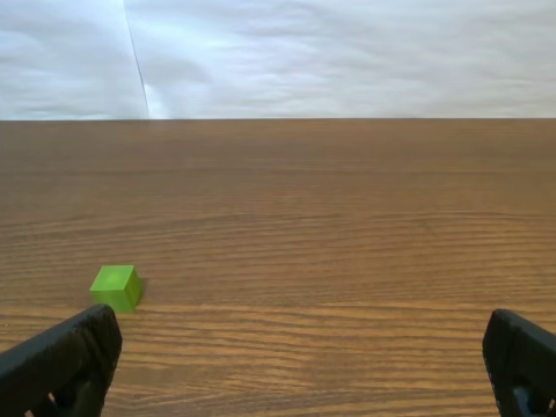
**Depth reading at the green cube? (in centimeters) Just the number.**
29.0

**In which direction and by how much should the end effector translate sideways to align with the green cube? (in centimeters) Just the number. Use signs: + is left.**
+14.3

